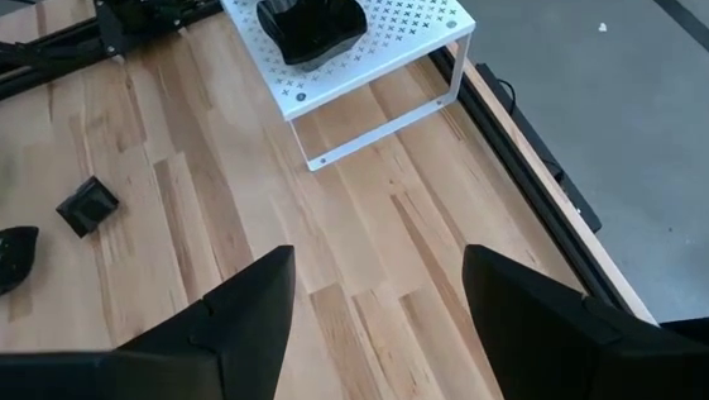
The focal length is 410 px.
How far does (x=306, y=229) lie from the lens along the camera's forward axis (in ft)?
1.62

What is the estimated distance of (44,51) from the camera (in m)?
0.59

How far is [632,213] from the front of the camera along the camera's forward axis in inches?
51.56

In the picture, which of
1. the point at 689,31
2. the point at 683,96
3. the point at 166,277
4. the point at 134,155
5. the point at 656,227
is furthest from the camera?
the point at 689,31

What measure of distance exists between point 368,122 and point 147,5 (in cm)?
38.3

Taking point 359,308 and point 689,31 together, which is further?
point 689,31

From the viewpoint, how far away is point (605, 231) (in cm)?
129.6

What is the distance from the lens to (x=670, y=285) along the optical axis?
4.002 ft

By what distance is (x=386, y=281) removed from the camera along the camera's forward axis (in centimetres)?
46.1

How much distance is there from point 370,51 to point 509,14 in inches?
59.71

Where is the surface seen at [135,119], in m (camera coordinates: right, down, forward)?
(-0.315, -0.115, 0.576)

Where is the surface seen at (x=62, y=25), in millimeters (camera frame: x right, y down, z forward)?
(-487, -290, 658)

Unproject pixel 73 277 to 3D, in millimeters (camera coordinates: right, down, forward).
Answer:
(-346, 96, 495)

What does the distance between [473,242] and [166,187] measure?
39.2cm

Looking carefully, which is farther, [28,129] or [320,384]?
[28,129]

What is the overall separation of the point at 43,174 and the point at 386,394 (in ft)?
1.77

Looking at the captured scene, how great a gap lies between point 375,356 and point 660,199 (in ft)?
4.31

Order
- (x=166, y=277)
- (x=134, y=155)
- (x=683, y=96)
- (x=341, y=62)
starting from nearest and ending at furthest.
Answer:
(x=341, y=62), (x=166, y=277), (x=134, y=155), (x=683, y=96)

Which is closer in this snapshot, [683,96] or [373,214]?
[373,214]

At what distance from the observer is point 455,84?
1.698 feet

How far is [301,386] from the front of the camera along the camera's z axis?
1.409ft

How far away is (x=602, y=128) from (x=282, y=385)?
4.727 ft

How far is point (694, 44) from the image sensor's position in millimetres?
1521
